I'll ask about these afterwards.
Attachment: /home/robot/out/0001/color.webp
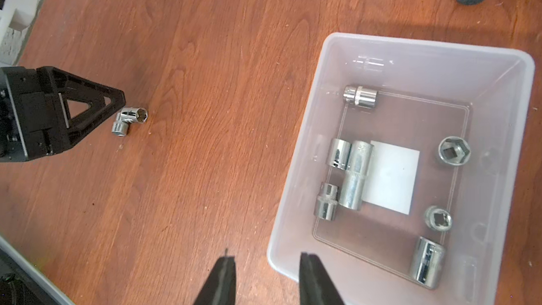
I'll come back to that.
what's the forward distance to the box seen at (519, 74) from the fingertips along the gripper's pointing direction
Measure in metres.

About 0.077 m

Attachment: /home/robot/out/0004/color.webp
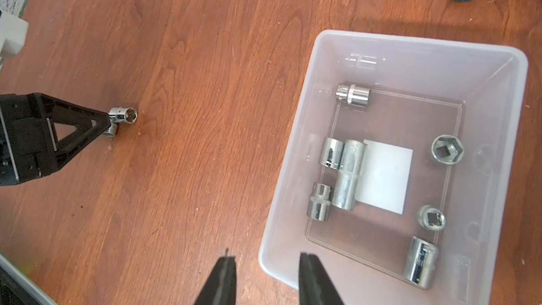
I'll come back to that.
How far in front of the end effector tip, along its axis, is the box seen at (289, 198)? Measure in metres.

About 0.078 m

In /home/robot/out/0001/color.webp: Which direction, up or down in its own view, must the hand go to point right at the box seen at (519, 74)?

Up

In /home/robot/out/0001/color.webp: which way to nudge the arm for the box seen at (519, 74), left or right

Right

